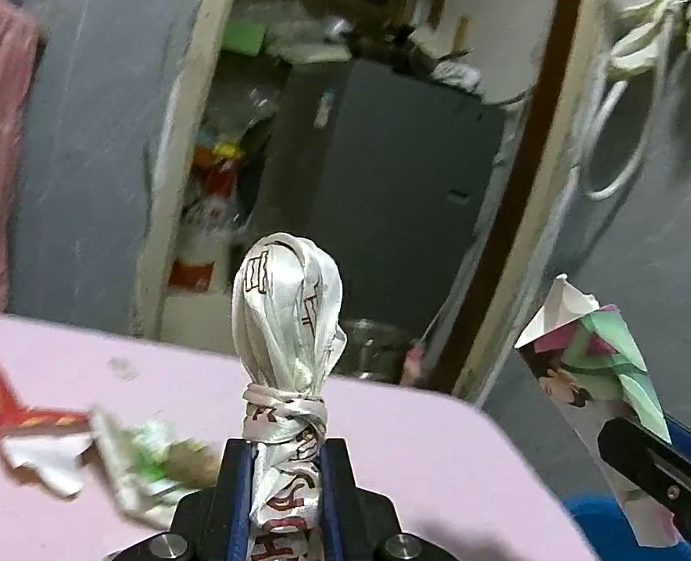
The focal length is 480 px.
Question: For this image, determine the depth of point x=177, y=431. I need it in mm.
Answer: 249 mm.

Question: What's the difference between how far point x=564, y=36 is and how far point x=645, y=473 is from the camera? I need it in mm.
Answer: 735 mm.

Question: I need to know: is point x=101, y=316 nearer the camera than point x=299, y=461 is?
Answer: No.

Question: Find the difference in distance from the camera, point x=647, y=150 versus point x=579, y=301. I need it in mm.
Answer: 641 mm.

